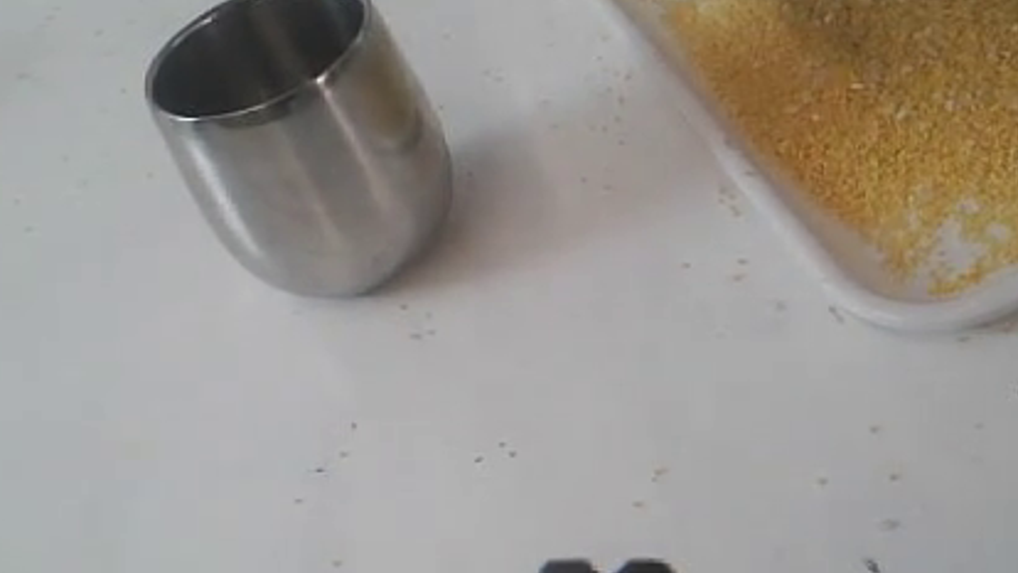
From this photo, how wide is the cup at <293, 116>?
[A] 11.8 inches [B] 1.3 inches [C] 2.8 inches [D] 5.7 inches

C

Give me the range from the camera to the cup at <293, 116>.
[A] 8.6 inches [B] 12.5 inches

B

